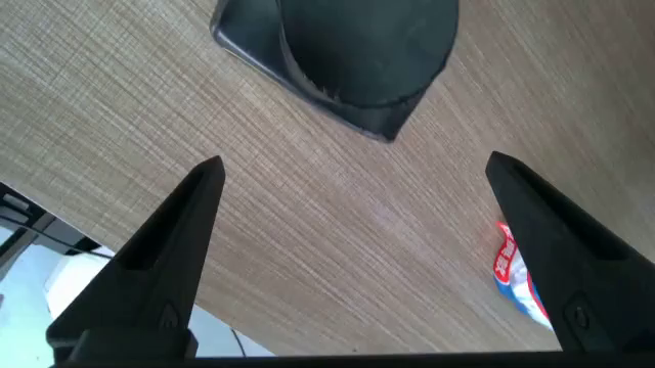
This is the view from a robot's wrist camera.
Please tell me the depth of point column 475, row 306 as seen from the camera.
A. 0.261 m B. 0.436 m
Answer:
A.
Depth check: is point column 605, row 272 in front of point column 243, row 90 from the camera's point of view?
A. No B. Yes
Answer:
B.
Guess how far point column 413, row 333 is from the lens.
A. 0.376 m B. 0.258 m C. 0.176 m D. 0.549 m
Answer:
B.
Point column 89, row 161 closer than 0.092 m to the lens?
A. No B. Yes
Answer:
A.
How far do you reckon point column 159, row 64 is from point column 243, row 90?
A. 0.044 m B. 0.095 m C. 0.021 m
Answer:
A.
